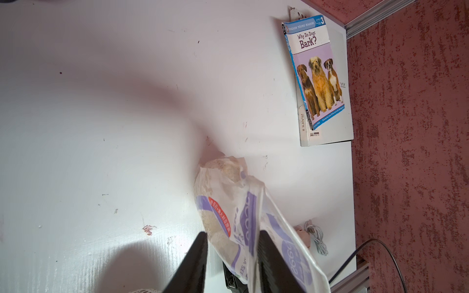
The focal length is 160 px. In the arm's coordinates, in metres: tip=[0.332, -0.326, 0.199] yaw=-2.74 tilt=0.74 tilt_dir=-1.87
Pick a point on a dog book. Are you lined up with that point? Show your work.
Dog book: pixel (306, 36)
Spot straight below the gripper: (173, 188)
Error right in the image ≈ 0.284 m
Error up in the image ≈ 0.308 m
Image right, in the arm's axes = (cos(yaw), sin(yaw)) = (cos(-2.74), sin(-2.74)) = (-0.920, -0.391)
Image up, in the arm's axes = (-sin(yaw), cos(yaw)) = (0.391, -0.920)
Move = error right × image right + error up × image up = 0.284 × (-0.920, -0.391) + 0.308 × (0.391, -0.920) = (-0.141, -0.394) m
Goal = tip + move = (0.332, -0.326) + (-0.141, -0.394) = (0.191, -0.720) m
Distance to move = √((-0.141)² + (-0.394)²) = 0.418 m
Lined up (within 0.02 m)? 0.418 ≥ 0.02, so no
